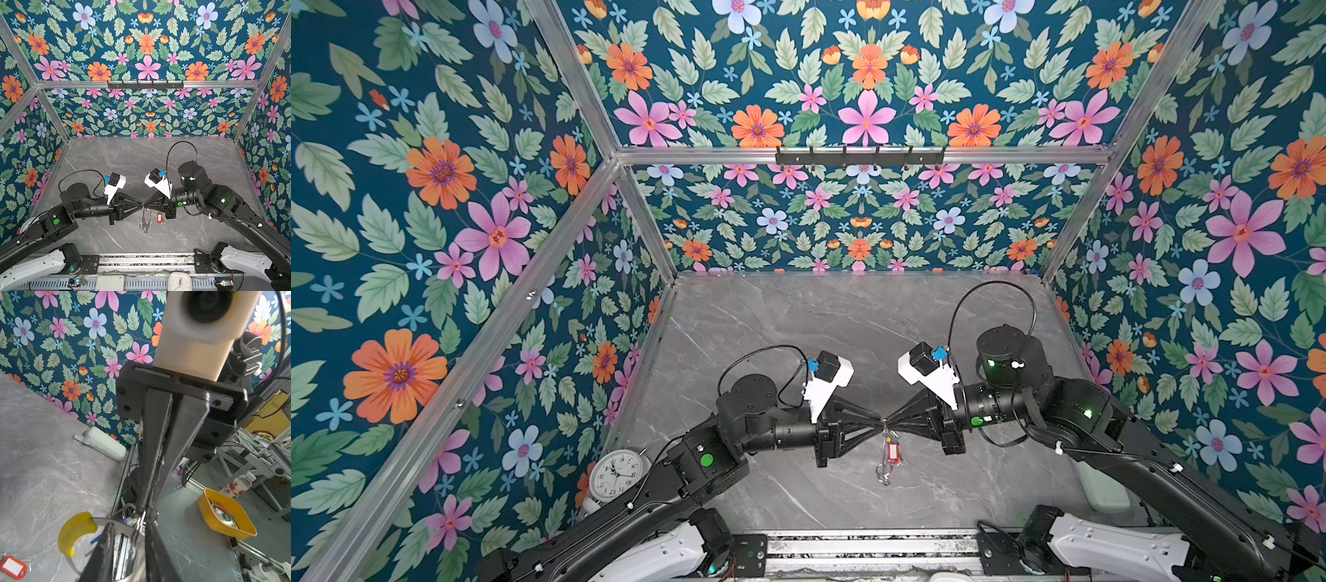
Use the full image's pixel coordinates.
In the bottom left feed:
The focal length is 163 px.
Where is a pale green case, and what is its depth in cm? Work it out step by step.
Pixel: (106, 443)
Edge pixels: (83, 432), (125, 454)
Apparent size = √((125 − 83)² + (454 − 432)²) = 47 px
True size ≈ 18.2 cm
Distance = focal length × true size ÷ apparent size = 163 × 18.2 ÷ 47 = 63.1 cm
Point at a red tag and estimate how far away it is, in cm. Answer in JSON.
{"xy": [12, 565], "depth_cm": 29.4}
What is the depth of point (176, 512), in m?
0.613
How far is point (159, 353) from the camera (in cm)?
11.9
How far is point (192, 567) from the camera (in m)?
0.488
